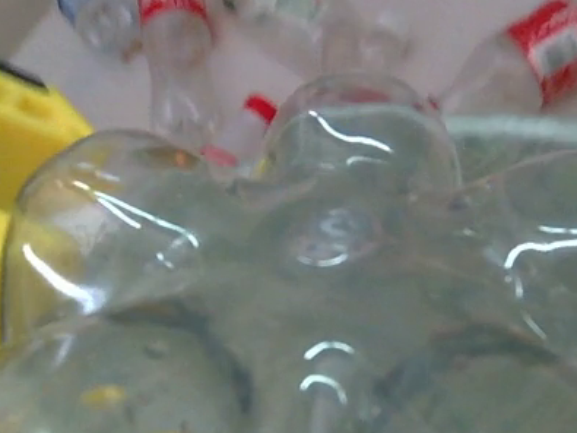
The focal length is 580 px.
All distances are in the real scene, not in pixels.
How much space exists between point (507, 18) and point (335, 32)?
13.9 cm

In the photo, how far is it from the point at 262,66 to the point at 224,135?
7.4cm

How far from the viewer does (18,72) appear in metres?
0.179

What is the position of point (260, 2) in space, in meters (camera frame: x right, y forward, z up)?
(-0.022, 0.483, 0.176)

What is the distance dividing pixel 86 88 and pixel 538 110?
444 millimetres

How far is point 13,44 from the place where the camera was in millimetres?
734

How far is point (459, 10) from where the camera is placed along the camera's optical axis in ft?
1.550

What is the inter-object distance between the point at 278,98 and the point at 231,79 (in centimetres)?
5.8

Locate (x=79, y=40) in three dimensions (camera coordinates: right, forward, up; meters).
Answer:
(-0.225, 0.646, 0.190)

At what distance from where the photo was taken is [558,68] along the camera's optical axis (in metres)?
0.369

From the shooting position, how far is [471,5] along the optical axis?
1.541 feet

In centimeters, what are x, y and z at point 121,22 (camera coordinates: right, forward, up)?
(-16.0, 57.6, 18.7)

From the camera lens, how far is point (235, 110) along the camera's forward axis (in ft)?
1.732

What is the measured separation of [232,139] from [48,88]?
0.333 metres

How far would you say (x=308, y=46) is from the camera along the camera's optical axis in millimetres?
456

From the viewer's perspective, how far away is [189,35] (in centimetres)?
53.6

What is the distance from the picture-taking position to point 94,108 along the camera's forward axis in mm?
597
